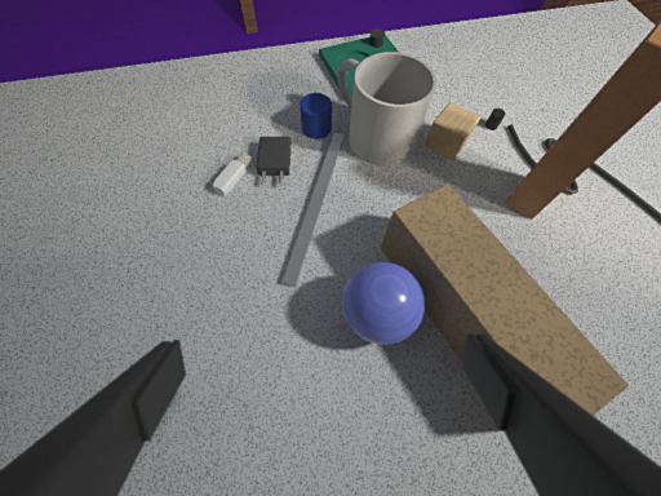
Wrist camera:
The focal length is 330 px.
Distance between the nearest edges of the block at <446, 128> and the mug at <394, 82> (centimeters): 1.0 cm
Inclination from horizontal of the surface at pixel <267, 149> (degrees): 0°
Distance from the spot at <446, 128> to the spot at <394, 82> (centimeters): 7.8 cm
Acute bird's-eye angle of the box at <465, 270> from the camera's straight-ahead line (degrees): 32°
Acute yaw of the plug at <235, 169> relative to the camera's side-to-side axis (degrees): 63°
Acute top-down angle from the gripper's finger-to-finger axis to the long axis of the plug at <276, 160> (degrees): 89°
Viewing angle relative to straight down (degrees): 26°
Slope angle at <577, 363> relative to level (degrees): 0°
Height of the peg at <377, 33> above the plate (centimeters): 1.3 cm
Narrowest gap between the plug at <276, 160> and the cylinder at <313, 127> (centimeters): 2.2 cm
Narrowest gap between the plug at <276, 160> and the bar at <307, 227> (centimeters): 3.3 cm
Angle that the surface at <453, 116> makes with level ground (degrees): 0°
